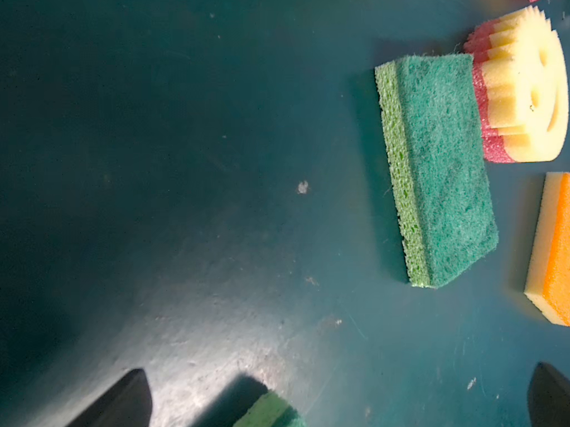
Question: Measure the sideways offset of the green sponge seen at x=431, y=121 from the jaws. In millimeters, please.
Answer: It's 52 mm to the right.

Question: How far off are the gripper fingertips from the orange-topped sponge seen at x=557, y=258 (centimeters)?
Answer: The fingertips are 29.5 cm from the orange-topped sponge seen at x=557, y=258.

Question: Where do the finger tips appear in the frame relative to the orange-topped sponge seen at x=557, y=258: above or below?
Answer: The finger tips appear below the orange-topped sponge seen at x=557, y=258 in the frame.

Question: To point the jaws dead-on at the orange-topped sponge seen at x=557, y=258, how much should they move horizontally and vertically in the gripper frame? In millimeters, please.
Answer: The alignment correction needed for the orange-topped sponge seen at x=557, y=258 in the gripper's own frame is 190 mm to the right and 119 mm down.

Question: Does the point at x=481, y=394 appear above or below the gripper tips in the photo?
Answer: The point at x=481, y=394 appears below the gripper tips in the photo.

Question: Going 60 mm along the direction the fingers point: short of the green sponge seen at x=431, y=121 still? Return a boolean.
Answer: True

